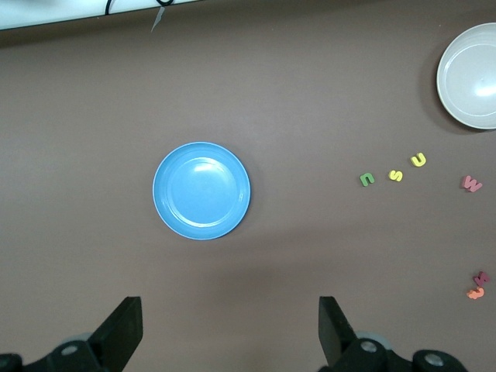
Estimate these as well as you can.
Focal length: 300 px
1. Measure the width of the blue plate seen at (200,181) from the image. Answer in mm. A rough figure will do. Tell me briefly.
Close to 197 millimetres.
